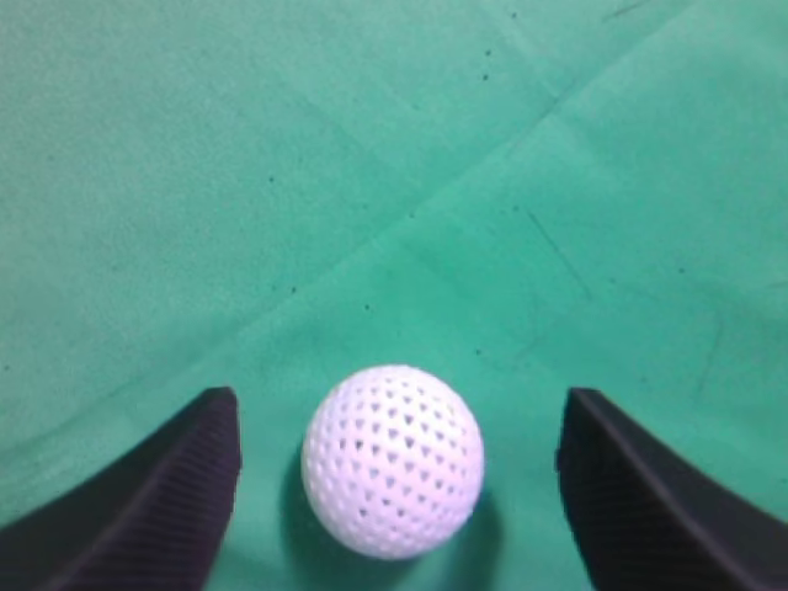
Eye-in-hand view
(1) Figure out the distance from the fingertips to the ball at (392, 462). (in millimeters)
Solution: About 6mm.
